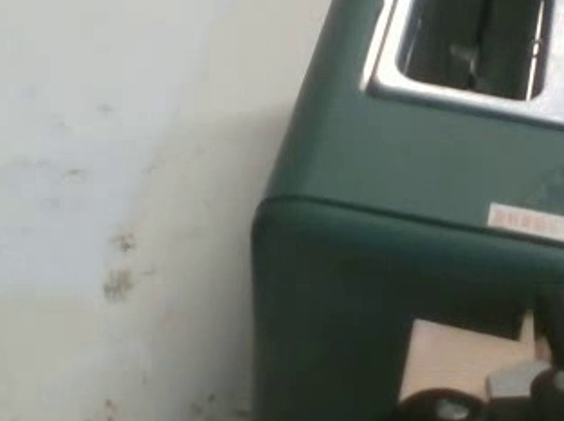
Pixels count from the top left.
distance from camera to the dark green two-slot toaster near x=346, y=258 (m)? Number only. 0.229
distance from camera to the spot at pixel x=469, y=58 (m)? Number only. 0.383
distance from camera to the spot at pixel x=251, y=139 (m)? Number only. 0.458
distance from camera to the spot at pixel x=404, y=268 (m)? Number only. 0.227
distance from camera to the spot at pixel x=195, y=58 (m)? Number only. 0.489
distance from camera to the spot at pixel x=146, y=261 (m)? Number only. 0.414
